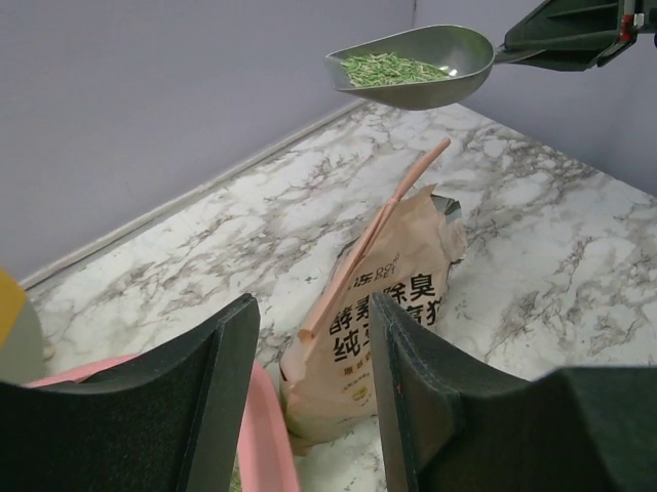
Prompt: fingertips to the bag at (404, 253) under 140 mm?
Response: no

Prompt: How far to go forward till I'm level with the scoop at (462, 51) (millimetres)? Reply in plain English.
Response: 271 mm.

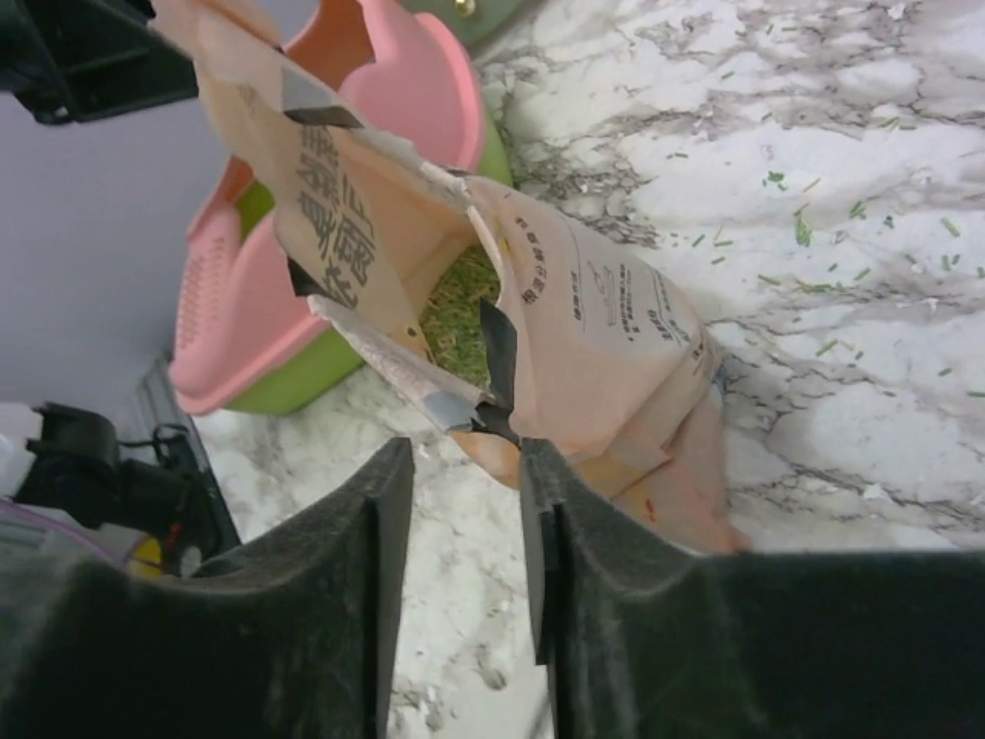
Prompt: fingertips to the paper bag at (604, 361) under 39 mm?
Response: no

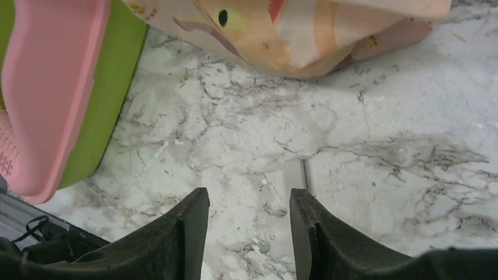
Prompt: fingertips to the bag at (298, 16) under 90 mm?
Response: no

